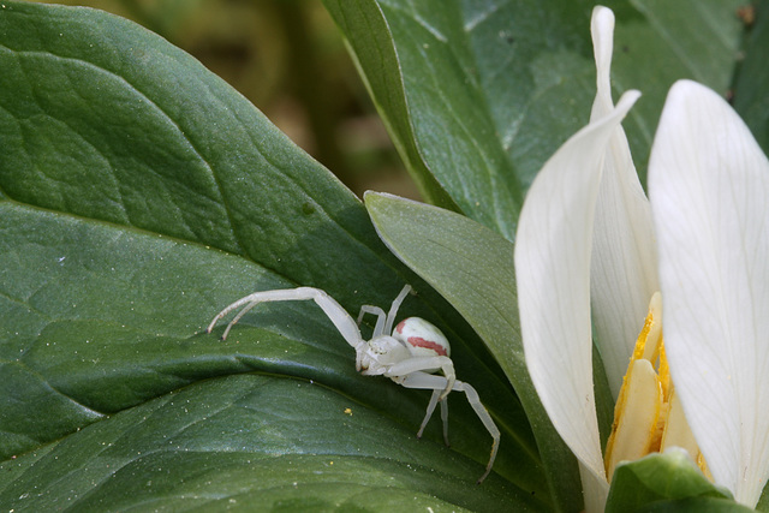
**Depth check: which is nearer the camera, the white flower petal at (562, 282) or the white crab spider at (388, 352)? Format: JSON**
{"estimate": "white flower petal"}

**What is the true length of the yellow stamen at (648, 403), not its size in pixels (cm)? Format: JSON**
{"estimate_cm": 1.3}

